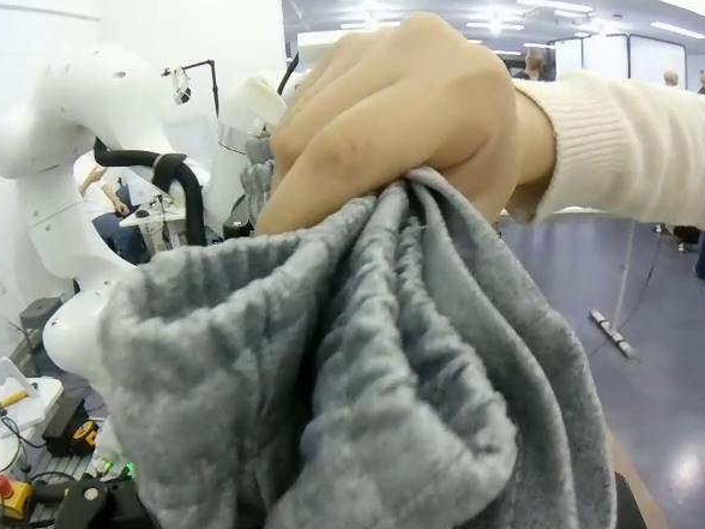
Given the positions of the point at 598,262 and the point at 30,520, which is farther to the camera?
the point at 598,262

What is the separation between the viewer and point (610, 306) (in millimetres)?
2498

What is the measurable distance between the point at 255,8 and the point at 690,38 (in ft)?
18.392

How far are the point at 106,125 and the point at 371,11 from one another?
19.090 ft

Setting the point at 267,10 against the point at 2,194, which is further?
the point at 267,10

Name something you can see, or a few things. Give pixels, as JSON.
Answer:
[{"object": "waistband", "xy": [365, 378]}]

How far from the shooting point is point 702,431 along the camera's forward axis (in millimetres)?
1412

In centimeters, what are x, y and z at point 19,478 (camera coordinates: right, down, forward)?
(-71.5, 44.6, 64.9)

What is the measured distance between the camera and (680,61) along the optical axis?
156.46 inches

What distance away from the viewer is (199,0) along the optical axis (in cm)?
331.3

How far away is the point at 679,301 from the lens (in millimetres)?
2420

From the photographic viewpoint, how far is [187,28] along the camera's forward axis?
3.394 m

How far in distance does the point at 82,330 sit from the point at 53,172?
0.252 meters

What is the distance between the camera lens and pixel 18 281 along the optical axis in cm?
238.4

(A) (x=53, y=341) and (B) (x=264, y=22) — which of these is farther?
(B) (x=264, y=22)

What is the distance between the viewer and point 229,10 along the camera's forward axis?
11.118ft

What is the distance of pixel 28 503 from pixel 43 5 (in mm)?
3640

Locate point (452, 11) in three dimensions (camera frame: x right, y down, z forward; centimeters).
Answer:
(139.7, -356.9, 530.3)
